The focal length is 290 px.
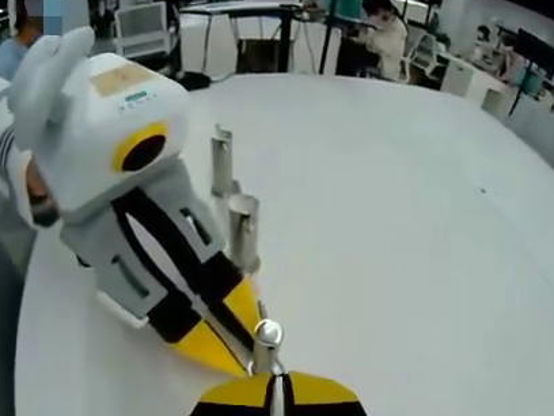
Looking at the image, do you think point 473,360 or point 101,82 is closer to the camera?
point 101,82

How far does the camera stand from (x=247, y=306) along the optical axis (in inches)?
6.35

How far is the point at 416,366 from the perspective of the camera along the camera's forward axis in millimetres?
168

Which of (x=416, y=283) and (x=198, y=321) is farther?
(x=416, y=283)

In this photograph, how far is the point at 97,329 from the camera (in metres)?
0.166

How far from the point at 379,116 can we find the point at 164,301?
0.498 m

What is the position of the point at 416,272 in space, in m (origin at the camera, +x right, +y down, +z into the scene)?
(0.126, 0.055, 0.234)

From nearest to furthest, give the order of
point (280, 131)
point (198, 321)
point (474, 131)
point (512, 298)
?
point (198, 321) → point (512, 298) → point (280, 131) → point (474, 131)

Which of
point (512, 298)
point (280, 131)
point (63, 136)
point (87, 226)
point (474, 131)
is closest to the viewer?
point (63, 136)

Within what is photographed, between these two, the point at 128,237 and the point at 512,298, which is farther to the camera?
the point at 512,298

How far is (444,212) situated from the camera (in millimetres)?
306

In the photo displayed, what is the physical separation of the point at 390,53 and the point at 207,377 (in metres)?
2.411

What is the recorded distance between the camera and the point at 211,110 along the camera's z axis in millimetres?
442

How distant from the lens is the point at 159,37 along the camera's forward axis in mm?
2096

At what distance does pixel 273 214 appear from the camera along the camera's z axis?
0.889ft

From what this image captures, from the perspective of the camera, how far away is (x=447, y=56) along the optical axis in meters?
2.666

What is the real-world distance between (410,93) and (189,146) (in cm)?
63.9

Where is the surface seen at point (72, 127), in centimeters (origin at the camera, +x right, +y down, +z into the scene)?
(-7.4, -3.3, 8.4)

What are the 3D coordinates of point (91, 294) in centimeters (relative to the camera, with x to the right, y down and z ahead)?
(-14.7, 6.3, 18.6)

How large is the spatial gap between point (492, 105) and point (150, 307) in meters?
4.000

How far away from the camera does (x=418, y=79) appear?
294.3cm

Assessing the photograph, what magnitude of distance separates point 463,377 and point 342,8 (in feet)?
6.486

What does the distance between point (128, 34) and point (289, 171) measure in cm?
262.0
